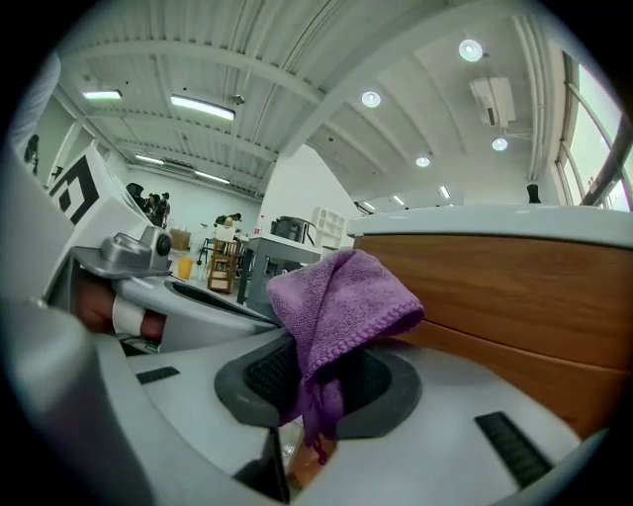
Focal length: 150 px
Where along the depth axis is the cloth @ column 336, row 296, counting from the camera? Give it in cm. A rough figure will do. 9
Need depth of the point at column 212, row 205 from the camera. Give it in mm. 4447
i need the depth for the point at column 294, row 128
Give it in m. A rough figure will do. 2.27
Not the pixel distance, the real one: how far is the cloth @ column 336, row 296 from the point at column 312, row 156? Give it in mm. 4603
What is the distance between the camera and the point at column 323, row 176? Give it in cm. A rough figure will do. 405
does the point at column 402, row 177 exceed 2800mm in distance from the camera Yes
